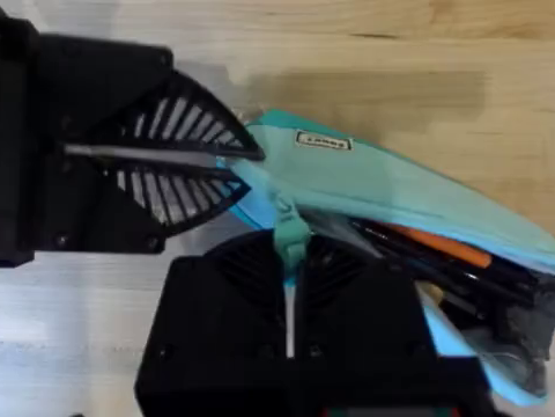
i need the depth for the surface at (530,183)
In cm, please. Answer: 29.0 cm
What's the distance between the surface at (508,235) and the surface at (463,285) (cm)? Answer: 7.4 cm
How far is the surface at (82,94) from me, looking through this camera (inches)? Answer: 6.8 in
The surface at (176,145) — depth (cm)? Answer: 19.4 cm
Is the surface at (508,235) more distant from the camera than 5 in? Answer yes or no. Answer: Yes
